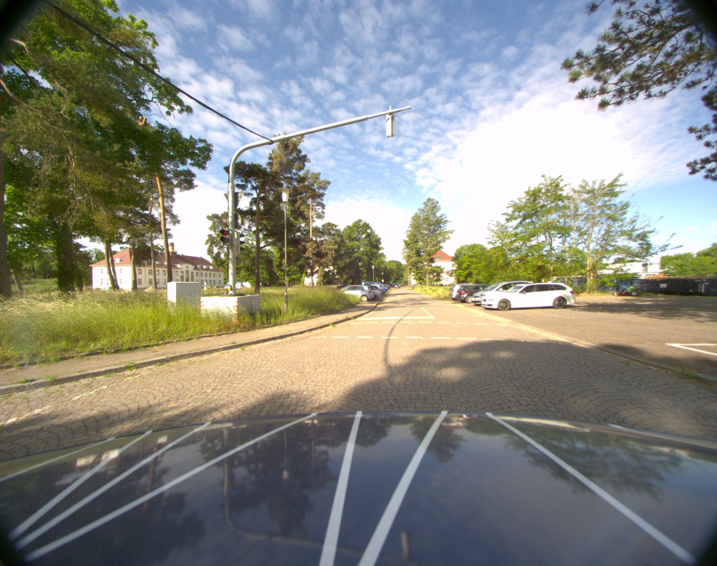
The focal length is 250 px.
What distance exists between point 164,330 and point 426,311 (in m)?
11.7

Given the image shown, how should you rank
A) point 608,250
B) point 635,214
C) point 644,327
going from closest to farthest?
point 644,327 < point 635,214 < point 608,250

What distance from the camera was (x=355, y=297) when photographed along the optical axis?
18732 millimetres

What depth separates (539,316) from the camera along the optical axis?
1176 cm

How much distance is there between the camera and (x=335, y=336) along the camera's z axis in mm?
8407

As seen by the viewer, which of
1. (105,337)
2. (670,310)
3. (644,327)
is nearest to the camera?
(105,337)

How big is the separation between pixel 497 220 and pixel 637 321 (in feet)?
56.1

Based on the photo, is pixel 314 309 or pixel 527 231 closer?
pixel 314 309

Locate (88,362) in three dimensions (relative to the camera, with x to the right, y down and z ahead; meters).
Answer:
(-5.89, 1.65, 5.45)

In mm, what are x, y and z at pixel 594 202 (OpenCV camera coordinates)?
(18964, -6675, 20331)

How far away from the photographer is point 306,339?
8047 mm

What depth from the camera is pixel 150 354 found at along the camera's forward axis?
6204 mm

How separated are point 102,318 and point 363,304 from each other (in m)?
14.0

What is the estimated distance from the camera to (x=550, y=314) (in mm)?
12094

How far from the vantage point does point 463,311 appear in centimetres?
1440

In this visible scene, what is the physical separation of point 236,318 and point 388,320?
6.25m

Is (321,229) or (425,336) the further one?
(321,229)

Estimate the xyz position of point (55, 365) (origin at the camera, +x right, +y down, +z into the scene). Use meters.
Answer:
(-6.20, 1.62, 5.12)

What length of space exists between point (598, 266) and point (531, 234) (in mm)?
5385

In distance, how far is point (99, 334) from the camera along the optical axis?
6.09 m

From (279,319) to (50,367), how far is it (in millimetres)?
5671

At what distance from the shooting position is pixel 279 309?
10.4 metres

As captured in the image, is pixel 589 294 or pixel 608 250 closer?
pixel 589 294
